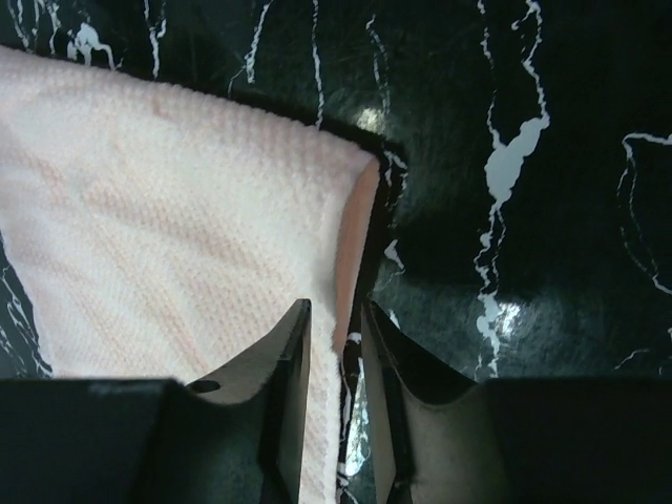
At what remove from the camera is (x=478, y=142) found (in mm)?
131

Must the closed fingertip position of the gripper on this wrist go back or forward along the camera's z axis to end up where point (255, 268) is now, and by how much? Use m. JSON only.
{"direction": "forward", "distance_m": 0.035}

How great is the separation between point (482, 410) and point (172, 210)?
0.602 ft

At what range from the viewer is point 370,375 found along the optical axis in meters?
0.12

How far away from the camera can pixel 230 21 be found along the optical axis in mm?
152

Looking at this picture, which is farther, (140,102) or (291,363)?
(140,102)

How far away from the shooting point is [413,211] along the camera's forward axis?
150 millimetres

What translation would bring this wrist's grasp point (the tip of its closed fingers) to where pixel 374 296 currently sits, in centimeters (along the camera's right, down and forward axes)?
(1.6, -0.3, 2.2)

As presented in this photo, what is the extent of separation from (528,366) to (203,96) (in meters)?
0.17

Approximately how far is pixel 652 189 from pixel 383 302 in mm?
97

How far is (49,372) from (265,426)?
379mm

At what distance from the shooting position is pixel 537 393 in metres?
0.03

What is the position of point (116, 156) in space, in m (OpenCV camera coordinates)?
(-0.107, -0.048, 0.196)

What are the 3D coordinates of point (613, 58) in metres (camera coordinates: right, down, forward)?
(0.073, -0.053, 0.108)

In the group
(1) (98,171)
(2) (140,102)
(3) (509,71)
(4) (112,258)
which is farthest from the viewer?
(4) (112,258)

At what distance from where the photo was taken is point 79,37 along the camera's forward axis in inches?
7.38

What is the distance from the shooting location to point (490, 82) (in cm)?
12.3

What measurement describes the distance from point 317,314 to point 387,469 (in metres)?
0.10

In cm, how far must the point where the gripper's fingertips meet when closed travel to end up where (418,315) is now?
3.7

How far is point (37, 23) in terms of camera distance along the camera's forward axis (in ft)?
0.64

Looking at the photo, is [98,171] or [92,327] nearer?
[98,171]

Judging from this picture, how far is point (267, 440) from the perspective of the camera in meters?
0.07

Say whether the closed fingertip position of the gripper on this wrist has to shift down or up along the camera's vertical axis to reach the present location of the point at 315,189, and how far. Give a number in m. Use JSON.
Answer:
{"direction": "up", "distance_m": 0.044}

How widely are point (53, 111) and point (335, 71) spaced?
0.15 meters

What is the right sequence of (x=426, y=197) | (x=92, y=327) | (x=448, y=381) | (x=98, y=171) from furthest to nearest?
1. (x=92, y=327)
2. (x=98, y=171)
3. (x=426, y=197)
4. (x=448, y=381)

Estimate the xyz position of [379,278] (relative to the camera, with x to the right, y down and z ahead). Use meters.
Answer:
(0.016, 0.009, 0.167)

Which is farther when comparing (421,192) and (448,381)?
(421,192)
